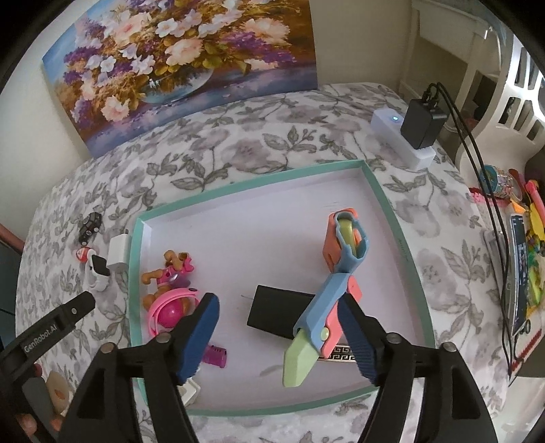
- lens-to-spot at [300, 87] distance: 338 millimetres
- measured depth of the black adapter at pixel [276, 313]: 166 millimetres
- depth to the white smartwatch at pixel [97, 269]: 212 millimetres
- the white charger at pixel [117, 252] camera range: 216 millimetres
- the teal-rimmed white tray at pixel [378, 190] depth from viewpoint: 206 millimetres
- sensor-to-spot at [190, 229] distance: 239 millimetres
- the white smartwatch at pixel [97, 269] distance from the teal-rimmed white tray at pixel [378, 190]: 375 millimetres
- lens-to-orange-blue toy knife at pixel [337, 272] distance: 169 millimetres
